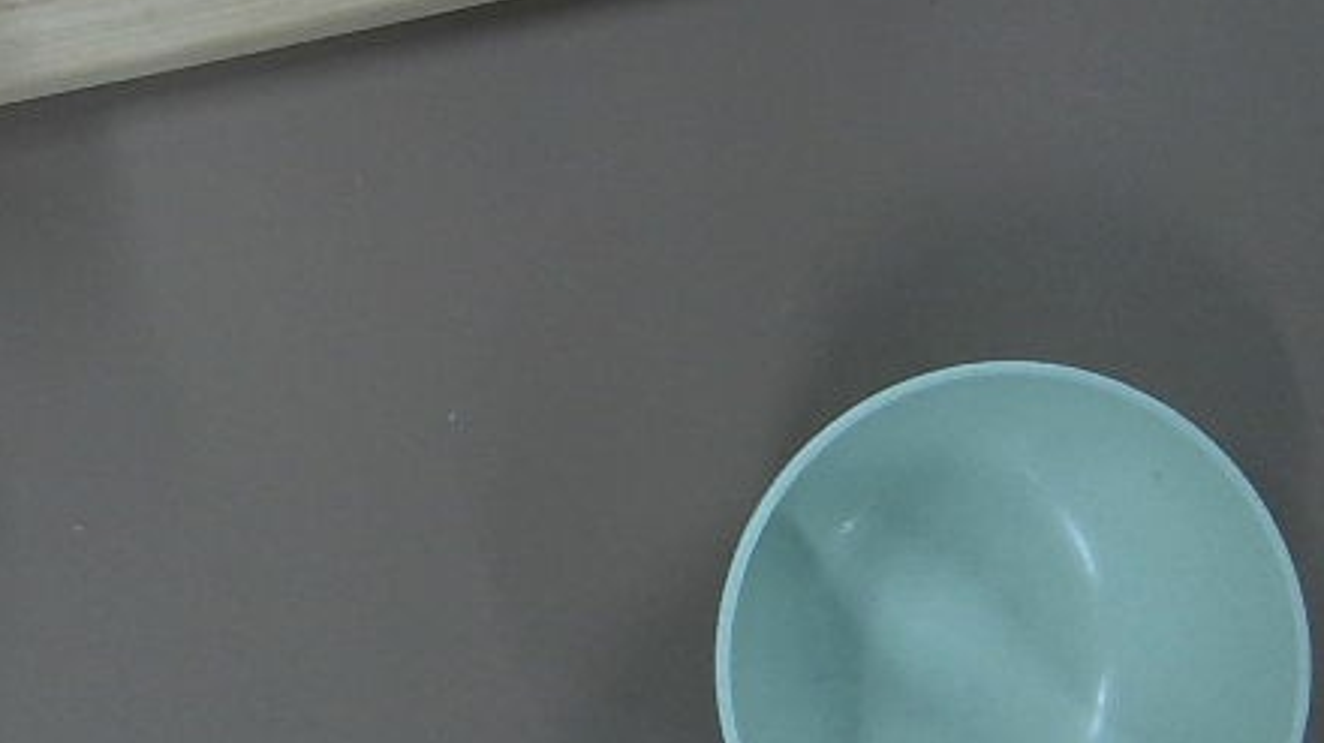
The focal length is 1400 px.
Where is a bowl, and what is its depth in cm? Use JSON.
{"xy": [1012, 639], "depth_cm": 36.9}
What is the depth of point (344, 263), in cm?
36.7
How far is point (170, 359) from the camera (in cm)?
36.3
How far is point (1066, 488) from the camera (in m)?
0.36
